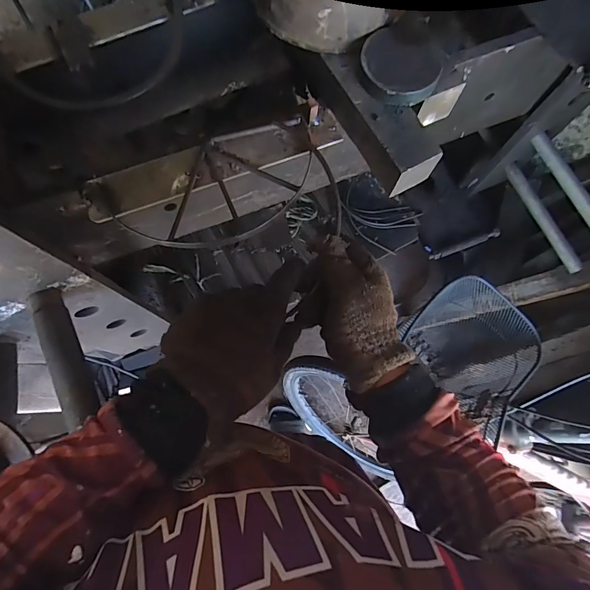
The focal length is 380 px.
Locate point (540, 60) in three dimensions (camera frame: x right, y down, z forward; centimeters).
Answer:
(33.6, -32.0, 52.4)

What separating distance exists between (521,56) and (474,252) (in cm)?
73.5

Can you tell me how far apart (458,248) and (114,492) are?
0.964 meters

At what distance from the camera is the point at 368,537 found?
0.755 feet

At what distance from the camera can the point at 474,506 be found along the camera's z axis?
0.304 meters

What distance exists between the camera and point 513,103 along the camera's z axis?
1.957 ft

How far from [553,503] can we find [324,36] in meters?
1.254

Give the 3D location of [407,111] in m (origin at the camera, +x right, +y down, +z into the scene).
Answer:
(0.113, -0.183, 0.384)

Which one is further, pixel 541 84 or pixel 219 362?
pixel 541 84

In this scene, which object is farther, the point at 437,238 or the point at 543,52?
the point at 437,238

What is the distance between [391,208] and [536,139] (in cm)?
37.9

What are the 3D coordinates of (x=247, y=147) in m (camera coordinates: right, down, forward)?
(-0.052, -0.159, 0.414)

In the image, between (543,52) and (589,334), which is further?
(589,334)

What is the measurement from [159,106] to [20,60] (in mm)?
198

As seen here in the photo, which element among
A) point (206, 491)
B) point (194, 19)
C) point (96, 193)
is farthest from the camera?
point (194, 19)

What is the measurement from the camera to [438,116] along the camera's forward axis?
431 millimetres

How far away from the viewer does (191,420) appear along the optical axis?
0.894ft

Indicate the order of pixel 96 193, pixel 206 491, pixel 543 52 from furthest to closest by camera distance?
pixel 543 52 → pixel 96 193 → pixel 206 491

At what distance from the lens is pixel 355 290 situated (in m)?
0.337

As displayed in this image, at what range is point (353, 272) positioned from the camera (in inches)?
13.79

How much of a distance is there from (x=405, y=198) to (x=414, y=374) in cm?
78.5

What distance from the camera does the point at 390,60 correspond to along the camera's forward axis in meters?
0.376

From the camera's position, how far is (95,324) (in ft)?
1.872
